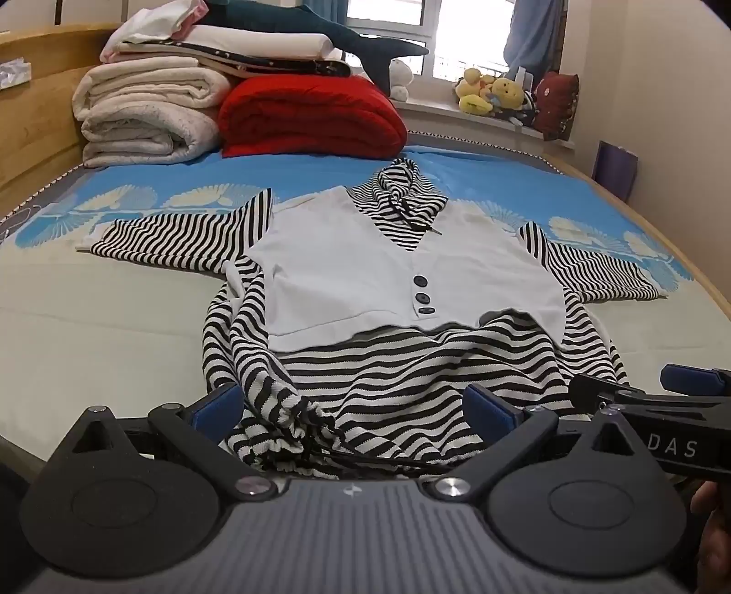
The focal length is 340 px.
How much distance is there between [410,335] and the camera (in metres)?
0.37

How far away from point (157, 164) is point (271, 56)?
0.50m

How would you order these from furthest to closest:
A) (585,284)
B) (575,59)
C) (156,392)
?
(575,59)
(585,284)
(156,392)

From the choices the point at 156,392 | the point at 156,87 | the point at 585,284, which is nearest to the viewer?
the point at 156,392

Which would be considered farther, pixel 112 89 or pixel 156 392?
pixel 112 89

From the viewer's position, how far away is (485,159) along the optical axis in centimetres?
113.3

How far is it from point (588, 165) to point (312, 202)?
4.766 ft

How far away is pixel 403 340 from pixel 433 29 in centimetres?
227.0

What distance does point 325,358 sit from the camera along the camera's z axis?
1.162 ft

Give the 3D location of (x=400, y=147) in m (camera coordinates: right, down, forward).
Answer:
(0.142, -0.518, 0.990)

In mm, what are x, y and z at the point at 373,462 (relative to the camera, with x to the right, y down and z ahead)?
(14, 124, 255)

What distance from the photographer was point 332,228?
58.8cm

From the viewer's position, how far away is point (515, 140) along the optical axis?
136.4cm

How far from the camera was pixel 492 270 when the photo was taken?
523 mm

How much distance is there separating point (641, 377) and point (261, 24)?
1.43 m

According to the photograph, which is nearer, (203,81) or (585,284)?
(585,284)

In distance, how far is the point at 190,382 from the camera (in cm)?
31.7

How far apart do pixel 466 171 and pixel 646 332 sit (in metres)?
0.74

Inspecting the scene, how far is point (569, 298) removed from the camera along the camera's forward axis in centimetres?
47.6

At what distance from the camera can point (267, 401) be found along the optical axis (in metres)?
0.26

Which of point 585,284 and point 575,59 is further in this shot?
point 575,59

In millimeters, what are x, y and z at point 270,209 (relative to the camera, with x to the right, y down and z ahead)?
(-160, -186, 599)

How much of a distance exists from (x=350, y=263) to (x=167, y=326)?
0.28m
